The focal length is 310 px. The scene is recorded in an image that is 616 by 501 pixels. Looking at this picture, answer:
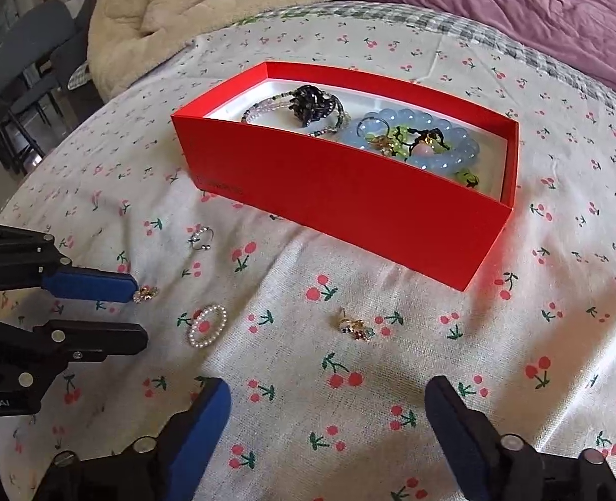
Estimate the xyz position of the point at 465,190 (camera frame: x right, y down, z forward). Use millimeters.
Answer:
(55, -23, 100)

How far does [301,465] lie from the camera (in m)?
0.097

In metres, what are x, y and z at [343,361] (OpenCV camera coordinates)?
(0.015, 0.047, 0.125)

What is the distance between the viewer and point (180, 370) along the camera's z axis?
0.124m

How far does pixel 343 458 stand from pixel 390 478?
0.79 inches

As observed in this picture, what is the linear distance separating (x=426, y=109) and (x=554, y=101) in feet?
0.772

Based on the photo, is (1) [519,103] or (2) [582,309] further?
(1) [519,103]

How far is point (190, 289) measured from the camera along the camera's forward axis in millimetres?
152

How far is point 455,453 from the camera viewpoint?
0.230ft

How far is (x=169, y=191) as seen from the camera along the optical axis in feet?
0.631

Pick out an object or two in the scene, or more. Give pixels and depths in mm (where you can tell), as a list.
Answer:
- blue bead bracelet (448,144)
- silver ring (201,238)
- pearl ring (207,324)
- gold ring (145,292)
- purple blanket (554,10)
- red box (353,196): 133 mm

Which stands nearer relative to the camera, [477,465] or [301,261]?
[477,465]

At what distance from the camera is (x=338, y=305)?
5.52 inches

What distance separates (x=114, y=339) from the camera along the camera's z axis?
0.384ft

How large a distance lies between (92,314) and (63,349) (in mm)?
54

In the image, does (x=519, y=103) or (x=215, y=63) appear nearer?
(x=519, y=103)

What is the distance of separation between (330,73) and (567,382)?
0.717 feet

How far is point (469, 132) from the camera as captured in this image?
15.3 cm
